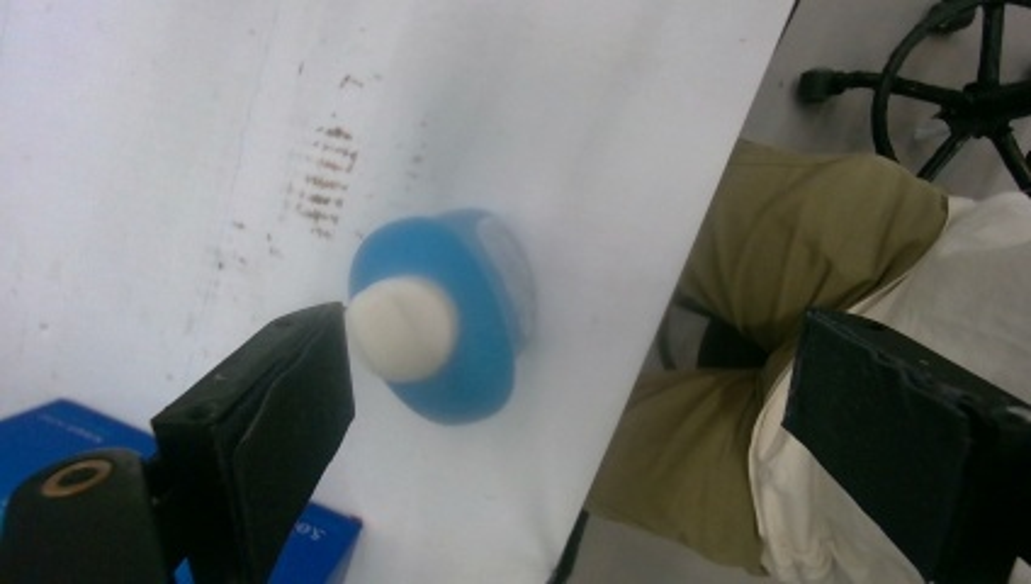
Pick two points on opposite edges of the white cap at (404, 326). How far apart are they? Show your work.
True size ≈ 3.3 cm
Edges: (381, 280), (429, 376)
Apparent size = √((429 - 381)² + (376 - 280)²) = 107 px
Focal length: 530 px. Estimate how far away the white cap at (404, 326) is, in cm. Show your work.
Depth = focal length · true size / apparent size = 530 · 3.3 / 107 = 16.3 cm
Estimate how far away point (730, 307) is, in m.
0.498
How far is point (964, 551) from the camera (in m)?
0.065
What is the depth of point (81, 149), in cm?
36.0
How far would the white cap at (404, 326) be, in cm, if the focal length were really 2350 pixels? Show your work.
Depth = focal length · true size / apparent size = 2350 · 3.3 / 107 = 72.5 cm
